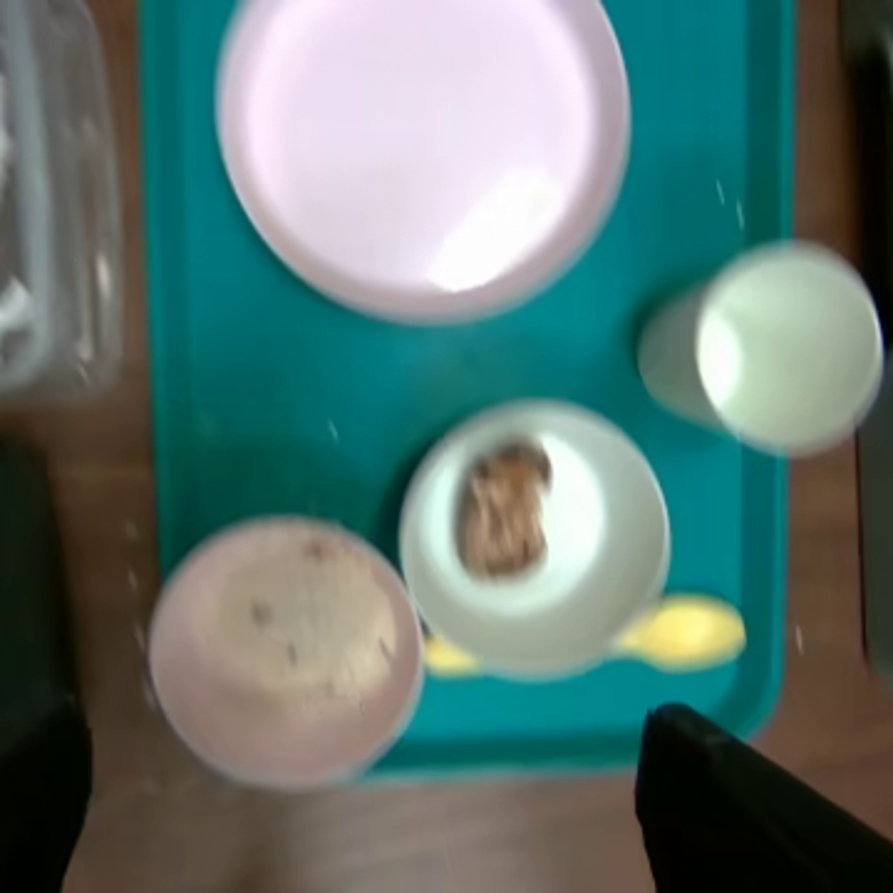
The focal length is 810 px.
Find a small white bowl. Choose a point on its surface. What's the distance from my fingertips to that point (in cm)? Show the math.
Where the fingertips would meet: at (358, 734), depth ~ 9.5 cm
Small white bowl: at (539, 621), depth ~ 38.9 cm
Forward = object depth - fingertip depth = 38.9 - 9.5 = 29.4 cm
Right of the fingertips ~ 8.4 cm
Down from the fingertips ~ 4.9 cm
Straight-line distance = sqrt(forward**2 + right**2 + down**2) = sqrt(29.4**2 + 8.4**2 + 4.9**2) = 31.0 cm
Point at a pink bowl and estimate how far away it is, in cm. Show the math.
Location: (284, 628)
Edges: (150, 654), (422, 654)
Size in the image = 422 - 150 = 272 px
Real size ~ 12.1 cm
Depth = focal length * real size / size in the image = 810 * 12.1 / 272 = 36.0 cm
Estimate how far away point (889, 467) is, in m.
0.389
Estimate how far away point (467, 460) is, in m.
0.369
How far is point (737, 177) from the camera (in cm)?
39.2
